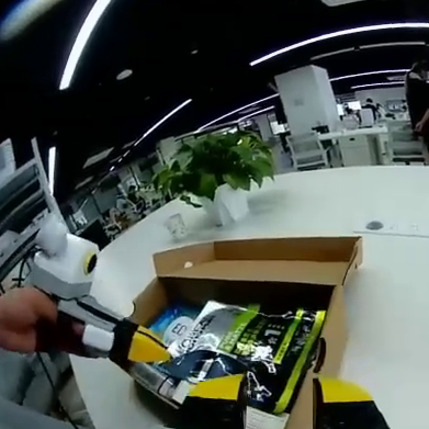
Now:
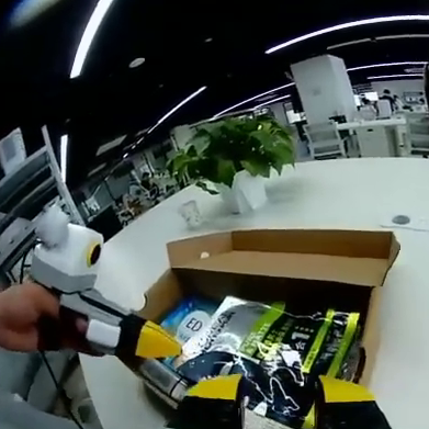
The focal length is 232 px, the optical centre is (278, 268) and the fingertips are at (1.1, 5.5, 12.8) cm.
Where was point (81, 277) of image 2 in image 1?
[79, 284]
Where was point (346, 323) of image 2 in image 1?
[314, 319]
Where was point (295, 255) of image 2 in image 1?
[271, 261]
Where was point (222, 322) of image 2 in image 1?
[203, 324]
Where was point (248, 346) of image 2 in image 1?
[226, 343]
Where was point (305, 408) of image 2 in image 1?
[277, 394]
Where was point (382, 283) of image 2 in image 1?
[343, 282]
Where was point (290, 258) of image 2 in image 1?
[266, 264]
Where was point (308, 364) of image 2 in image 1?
[279, 356]
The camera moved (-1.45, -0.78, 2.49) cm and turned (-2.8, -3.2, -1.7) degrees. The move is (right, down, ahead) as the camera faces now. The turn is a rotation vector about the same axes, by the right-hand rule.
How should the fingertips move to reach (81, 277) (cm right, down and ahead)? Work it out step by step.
In image 1: (79, 284)
Lens distortion: too large to triangulate
Depth ≈ 17.8 cm
Right of the camera ≈ -20.6 cm
Down from the camera ≈ 0.9 cm
Offset = (right, down, depth) - fingertips = (-20.6, 0.9, 17.8) - (1.1, 5.5, 12.8) = (-21.7, -4.6, 5.0) cm
Between the fingers? no
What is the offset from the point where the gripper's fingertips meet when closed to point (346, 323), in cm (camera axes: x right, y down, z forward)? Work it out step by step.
In image 1: (314, 319)
Lens distortion: too large to triangulate
Depth ≈ 19.6 cm
Right of the camera ≈ 6.0 cm
Down from the camera ≈ 4.8 cm
Offset = (right, down, depth) - fingertips = (6.0, 4.8, 19.6) - (1.1, 5.5, 12.8) = (4.9, -0.7, 6.8) cm
Between the fingers? no
